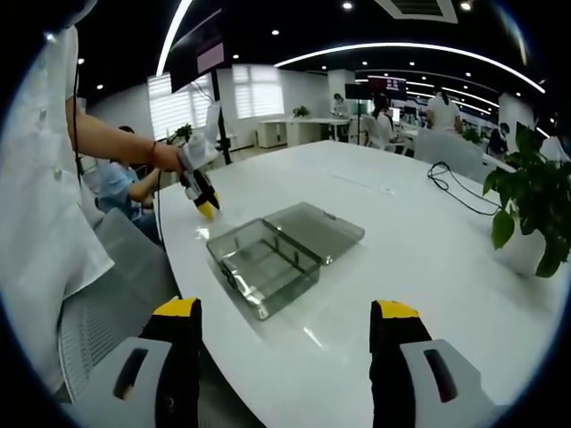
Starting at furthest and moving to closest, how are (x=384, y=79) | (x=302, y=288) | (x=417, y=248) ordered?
(x=384, y=79) > (x=417, y=248) > (x=302, y=288)

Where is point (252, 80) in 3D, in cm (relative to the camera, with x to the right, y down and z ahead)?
(-98.1, -399.4, 435.4)

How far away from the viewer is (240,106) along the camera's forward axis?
4516 mm

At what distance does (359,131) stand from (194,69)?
3.47 meters

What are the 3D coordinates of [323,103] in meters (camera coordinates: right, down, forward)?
(1.369, -4.192, 5.908)

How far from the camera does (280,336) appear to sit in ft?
0.66

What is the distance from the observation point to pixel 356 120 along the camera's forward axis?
3500 millimetres

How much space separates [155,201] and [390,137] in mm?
2223

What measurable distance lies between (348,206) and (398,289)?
0.26 metres

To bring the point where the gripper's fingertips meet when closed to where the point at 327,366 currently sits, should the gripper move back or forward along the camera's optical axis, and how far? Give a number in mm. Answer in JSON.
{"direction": "forward", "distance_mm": 35}

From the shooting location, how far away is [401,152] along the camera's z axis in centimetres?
182.8

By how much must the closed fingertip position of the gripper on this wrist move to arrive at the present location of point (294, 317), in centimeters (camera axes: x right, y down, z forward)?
(0.8, 6.9, 9.8)

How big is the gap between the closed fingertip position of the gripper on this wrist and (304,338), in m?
0.11

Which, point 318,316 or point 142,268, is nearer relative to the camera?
point 318,316

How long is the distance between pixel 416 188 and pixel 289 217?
0.47 m

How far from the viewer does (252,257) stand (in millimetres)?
329

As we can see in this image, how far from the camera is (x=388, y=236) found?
0.34 m

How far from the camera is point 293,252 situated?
304 millimetres

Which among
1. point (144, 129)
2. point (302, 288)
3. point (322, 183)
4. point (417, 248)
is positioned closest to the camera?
point (302, 288)

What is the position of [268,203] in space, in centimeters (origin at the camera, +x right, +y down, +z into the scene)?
(-4.8, -3.9, 50.2)

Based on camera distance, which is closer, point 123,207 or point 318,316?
point 318,316

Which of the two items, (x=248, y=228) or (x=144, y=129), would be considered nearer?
(x=248, y=228)

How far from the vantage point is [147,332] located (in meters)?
0.06

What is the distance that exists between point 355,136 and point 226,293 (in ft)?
14.08

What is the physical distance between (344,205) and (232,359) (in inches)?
16.20

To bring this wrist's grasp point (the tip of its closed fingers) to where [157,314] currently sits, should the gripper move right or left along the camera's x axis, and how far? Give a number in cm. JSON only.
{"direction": "left", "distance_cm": 8.0}

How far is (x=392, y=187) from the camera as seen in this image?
538 millimetres
